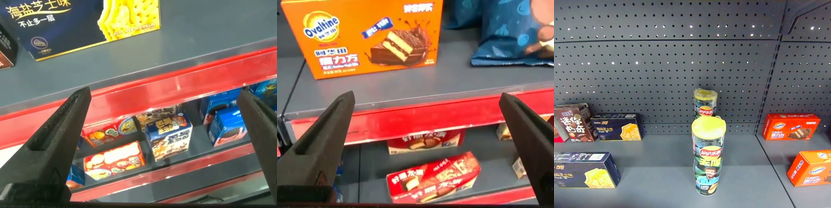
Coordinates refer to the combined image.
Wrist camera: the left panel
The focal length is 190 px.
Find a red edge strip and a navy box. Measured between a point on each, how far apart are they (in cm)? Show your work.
Red edge strip: at (137, 104), depth ≈ 21.1 cm
Navy box: at (74, 23), depth ≈ 19.5 cm
Difference across the image ≈ 10.6 cm
Depth difference = 21.1 - 19.5 = 1.6 cm
Distance = √(difference across the image² + depth difference²) = √(10.6² + 1.6²) = 10.7 cm
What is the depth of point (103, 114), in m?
0.21
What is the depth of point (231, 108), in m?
0.48
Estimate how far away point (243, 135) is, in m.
0.56
